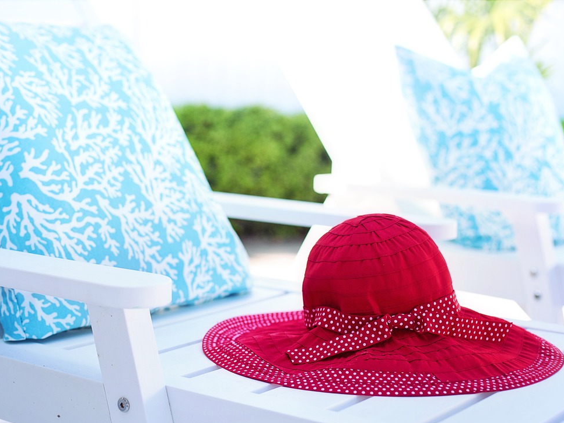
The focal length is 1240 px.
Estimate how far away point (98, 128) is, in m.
1.710
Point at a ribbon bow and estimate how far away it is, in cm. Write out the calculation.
Location: (385, 326)
Edges: (287, 353), (511, 324)
Span in the image = sqrt((511 - 287)^2 + (353 - 324)^2) = 226 px
Real span: about 25.7 cm
Depth = focal length * real span / span in the image = 1240 * 25.7 / 226 = 141.0 cm
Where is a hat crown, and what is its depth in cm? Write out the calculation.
Location: (374, 268)
Edges: (306, 271), (446, 264)
Span in the image = sqrt((446 - 306)^2 + (271 - 264)^2) = 140 px
Real span: about 16.0 cm
Depth = focal length * real span / span in the image = 1240 * 16.0 / 140 = 141.7 cm
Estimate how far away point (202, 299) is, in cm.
175.1
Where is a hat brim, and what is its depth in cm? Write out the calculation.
Location: (381, 358)
Edges: (202, 346), (560, 367)
Span in the image = sqrt((560 - 202)^2 + (367 - 346)^2) = 359 px
Real span: about 40.5 cm
Depth = focal length * real span / span in the image = 1240 * 40.5 / 359 = 139.9 cm
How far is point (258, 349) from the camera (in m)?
1.479
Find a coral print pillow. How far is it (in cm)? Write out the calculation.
Location: (490, 138)
Edges: (399, 47), (559, 243)
Span in the image = sqrt((559 - 399)^2 + (243 - 47)^2) = 253 px
Real span: about 45.9 cm
Depth = focal length * real span / span in the image = 1240 * 45.9 / 253 = 225.0 cm
